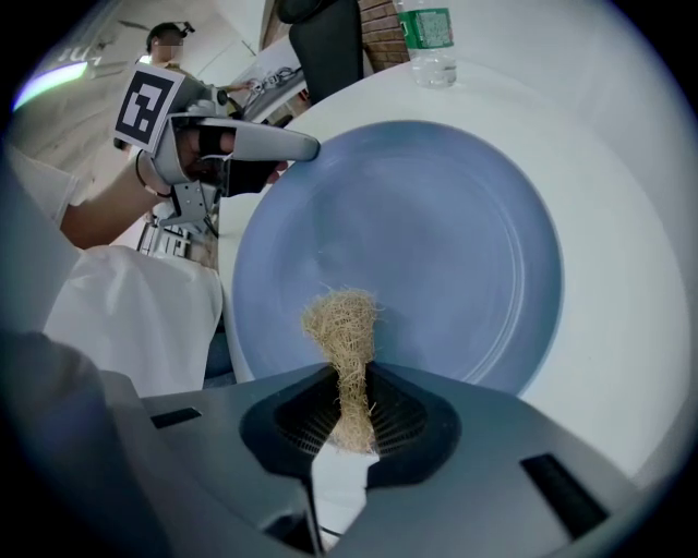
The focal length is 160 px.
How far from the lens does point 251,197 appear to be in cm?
23.1

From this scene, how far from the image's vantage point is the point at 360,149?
123mm

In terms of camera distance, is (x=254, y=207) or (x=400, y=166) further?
(x=254, y=207)

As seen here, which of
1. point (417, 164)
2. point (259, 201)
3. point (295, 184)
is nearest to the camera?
point (417, 164)

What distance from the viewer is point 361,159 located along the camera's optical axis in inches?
5.00

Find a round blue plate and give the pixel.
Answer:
(437, 239)

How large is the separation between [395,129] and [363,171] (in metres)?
0.045

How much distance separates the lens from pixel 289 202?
5.94 inches

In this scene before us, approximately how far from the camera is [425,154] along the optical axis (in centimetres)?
10.5

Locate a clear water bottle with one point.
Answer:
[428, 38]

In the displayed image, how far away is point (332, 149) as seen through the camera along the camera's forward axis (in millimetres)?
127

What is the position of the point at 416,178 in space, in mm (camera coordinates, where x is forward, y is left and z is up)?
(113, -49, 80)

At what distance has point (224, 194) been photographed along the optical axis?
14.0cm

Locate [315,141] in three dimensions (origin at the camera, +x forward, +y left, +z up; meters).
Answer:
(0.120, 0.033, 0.125)

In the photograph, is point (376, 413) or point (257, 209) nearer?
point (376, 413)

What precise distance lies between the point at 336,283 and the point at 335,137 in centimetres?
13.2

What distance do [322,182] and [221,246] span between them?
223 mm

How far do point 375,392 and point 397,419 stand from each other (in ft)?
0.071

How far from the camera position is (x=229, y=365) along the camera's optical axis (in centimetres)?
17.5
